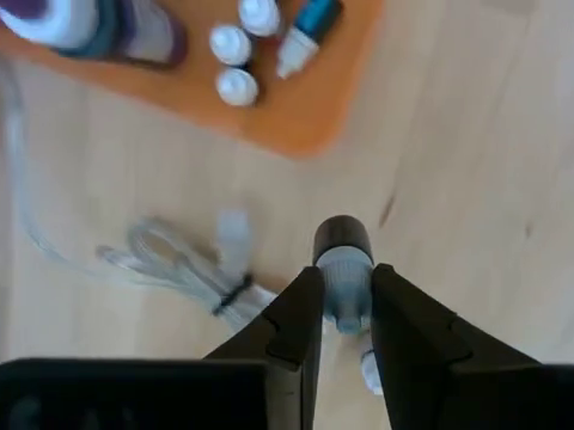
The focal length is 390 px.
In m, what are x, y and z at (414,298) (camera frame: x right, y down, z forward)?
(0.028, 0.018, 0.083)

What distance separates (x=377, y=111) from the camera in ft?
0.736

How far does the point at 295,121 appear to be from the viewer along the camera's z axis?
0.754 feet

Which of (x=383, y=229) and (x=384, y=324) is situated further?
(x=383, y=229)

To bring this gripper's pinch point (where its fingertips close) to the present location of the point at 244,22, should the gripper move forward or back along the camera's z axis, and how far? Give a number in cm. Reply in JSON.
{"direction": "forward", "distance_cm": 7.3}

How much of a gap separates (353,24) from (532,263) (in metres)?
0.184

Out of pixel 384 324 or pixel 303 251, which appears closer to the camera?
pixel 384 324

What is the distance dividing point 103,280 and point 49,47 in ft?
0.544

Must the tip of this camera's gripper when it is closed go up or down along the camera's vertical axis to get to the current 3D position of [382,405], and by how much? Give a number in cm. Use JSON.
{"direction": "down", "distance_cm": 11.8}

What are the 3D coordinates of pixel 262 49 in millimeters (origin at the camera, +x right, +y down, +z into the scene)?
(-14, -94, 221)

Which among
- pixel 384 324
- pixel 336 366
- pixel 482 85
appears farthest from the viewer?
pixel 336 366

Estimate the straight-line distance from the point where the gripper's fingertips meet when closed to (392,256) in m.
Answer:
0.146

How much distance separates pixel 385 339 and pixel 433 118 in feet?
0.578

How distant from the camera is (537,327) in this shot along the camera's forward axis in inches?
9.73

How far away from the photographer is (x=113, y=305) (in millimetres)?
272

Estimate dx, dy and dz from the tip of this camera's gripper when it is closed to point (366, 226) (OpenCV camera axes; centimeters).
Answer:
(3.3, -1.3, 13.3)

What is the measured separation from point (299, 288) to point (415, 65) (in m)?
0.177

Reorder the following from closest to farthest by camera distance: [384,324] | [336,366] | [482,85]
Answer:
[384,324] < [482,85] < [336,366]

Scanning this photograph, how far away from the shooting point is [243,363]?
3.5 cm

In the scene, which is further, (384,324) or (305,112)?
(305,112)

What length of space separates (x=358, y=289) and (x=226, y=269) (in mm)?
151

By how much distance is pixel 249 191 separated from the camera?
0.798 ft

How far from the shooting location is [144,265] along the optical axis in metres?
0.235

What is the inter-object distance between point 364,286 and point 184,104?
7.02 inches

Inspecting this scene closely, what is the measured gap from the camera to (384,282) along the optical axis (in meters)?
0.092

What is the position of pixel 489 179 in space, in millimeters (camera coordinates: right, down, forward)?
(123, -21, 227)

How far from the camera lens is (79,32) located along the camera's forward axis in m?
0.140
